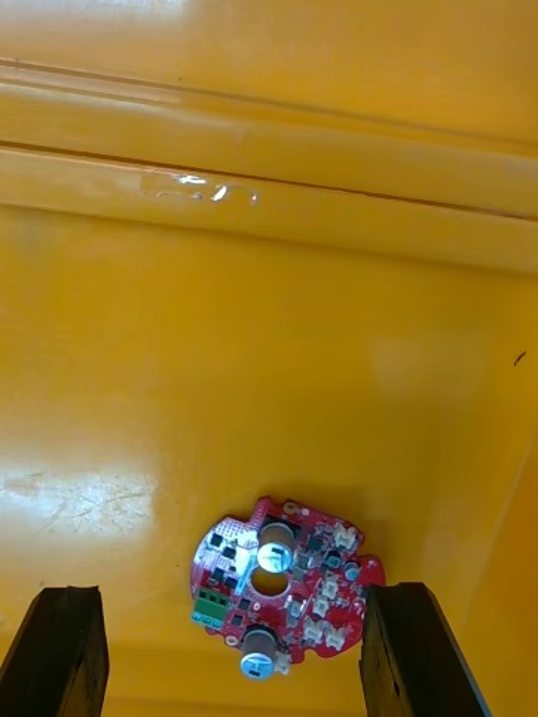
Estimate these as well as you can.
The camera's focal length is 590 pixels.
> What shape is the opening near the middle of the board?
It is a round hole.
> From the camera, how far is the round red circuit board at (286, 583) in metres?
0.278 m.
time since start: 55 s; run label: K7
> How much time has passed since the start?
55 s
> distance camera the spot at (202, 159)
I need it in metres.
0.150 m.
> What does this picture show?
A red circuit board lies on a glossy yellow-orange surface, with two dark gripper fingers at the bottom edge of the view.
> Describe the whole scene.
A shiny yellow-orange surface fills the view, with scuffs, glare and ridges running across its upper part. Near the bottom is a red board carrying two silver cylinders, a green connector and several small white connectors. Black gripper fingers reach in from the lower left and lower right.
